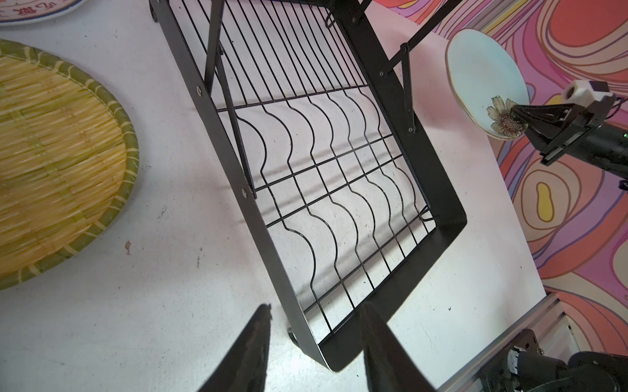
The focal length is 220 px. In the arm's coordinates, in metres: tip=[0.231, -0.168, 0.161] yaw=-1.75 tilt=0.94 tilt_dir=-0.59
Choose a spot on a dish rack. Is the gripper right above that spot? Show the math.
Dish rack: pixel (350, 203)
Spot straight below the gripper: (240, 299)
Error right in the picture ~ 0.129 m
Error up in the picture ~ 0.108 m
Picture right, in the arm's axes = (cos(yaw), sin(yaw)) = (cos(-1.75), sin(-1.75)) = (-0.178, -0.984)
Picture up, in the arm's axes = (-sin(yaw), cos(yaw)) = (0.984, -0.178)
Move = error right * picture right + error up * picture up = 0.129 * (-0.178, -0.984) + 0.108 * (0.984, -0.178) = (0.083, -0.146) m
Goal = tip + move = (0.231, -0.168) + (0.083, -0.146) = (0.314, -0.314) m
Distance to move = sqrt(0.083**2 + (-0.146)**2) = 0.168 m
Lined up (within 0.02 m)? 0.168 >= 0.02, so no
